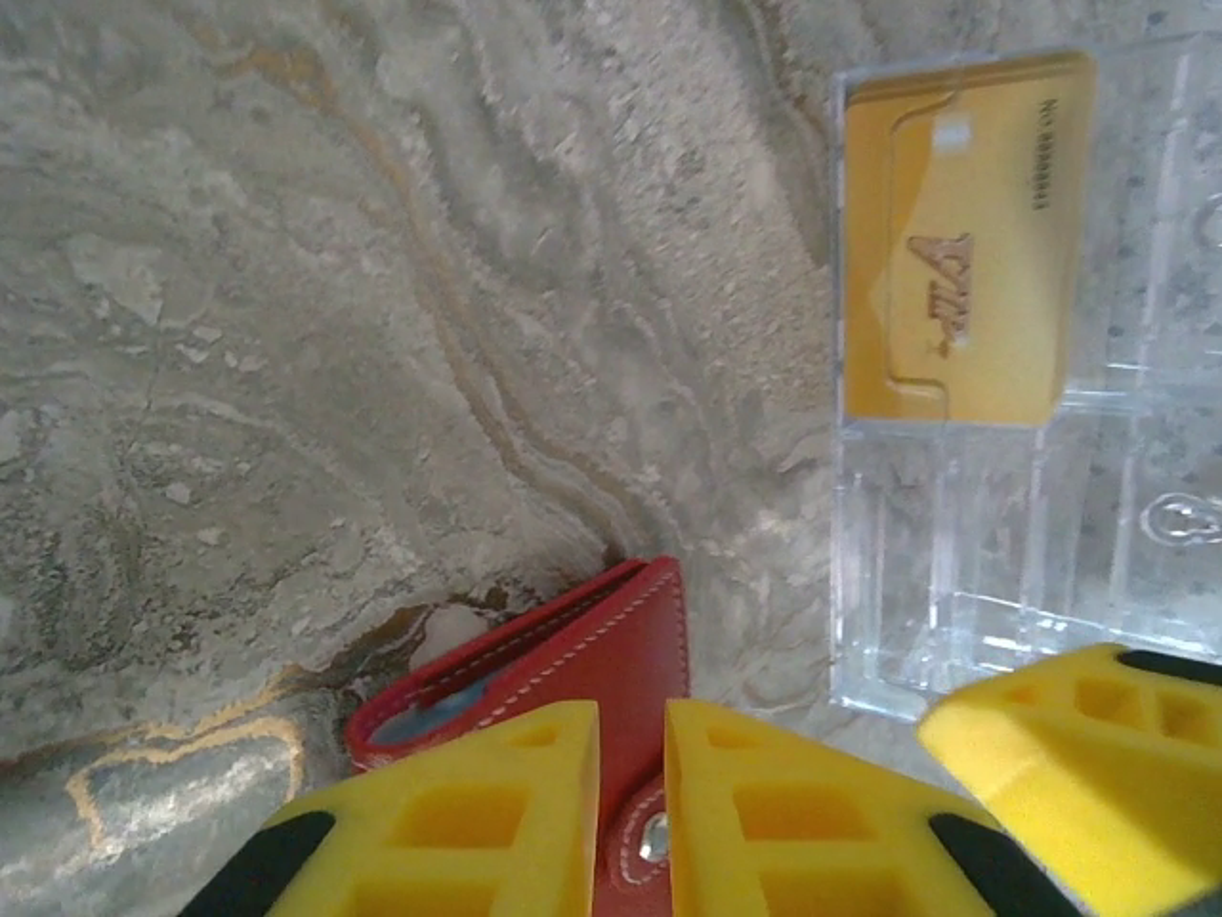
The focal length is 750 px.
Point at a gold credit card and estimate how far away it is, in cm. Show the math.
Location: (965, 157)
Endpoints: (955, 422), (971, 65)
Apparent size = sqrt((971 - 955)^2 + (422 - 65)^2) = 357 px
Physical size: about 9.1 cm
Distance from the camera = focal length * physical size / apparent size = 750 * 9.1 / 357 = 19.1 cm
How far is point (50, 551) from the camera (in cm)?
8.2
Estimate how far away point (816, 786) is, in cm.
6.9
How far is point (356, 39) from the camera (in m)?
0.100
